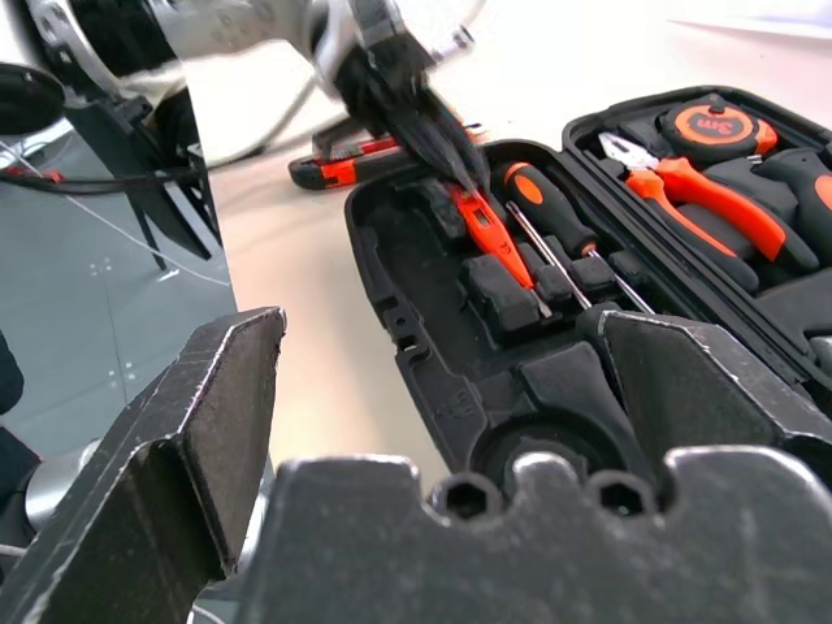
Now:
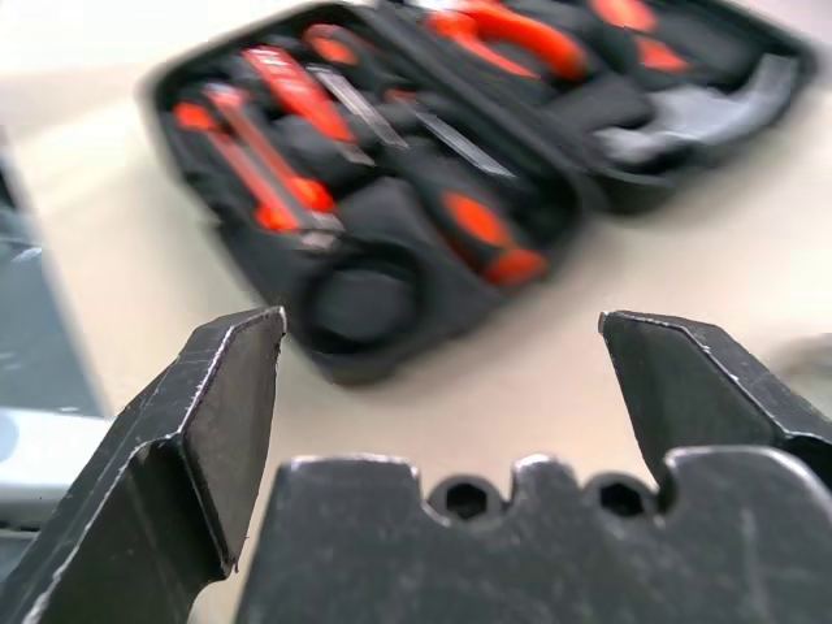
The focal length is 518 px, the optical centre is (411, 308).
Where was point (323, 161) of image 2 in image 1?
[508, 306]
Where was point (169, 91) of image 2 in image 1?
[369, 207]
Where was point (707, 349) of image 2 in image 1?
on the gripper
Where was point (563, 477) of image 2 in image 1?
on the gripper
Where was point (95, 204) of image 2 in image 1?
[285, 297]
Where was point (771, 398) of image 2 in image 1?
on the gripper
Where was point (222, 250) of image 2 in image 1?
[405, 381]
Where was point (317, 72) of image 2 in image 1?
[510, 211]
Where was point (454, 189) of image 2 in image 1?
hidden
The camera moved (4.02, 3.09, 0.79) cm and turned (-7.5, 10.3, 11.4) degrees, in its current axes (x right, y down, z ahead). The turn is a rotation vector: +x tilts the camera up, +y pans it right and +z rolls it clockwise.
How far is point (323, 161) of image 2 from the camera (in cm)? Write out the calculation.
In image 1: (508, 306)
Lens distortion: small
With the camera's turn undone = (508, 306) rotated by (7.5, -10.3, -11.4) degrees = (406, 229)
Shift in x = 406 - 323 = 83 px
Pixels from centre = 406 - 411 = -5 px
Depth = (focal length * move right - pixels from centre * move ahead) / shift = (518 * 4.02 - (-5) * 0.79) / 83 = (2082.36 - (-3.95)) / 83 = 2086.31 / 83 = 25.1 cm
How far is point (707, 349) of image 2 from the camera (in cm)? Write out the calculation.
In image 1: it moves with the camera, so can't triangulate
Depth by eye ≈ 7.2 cm
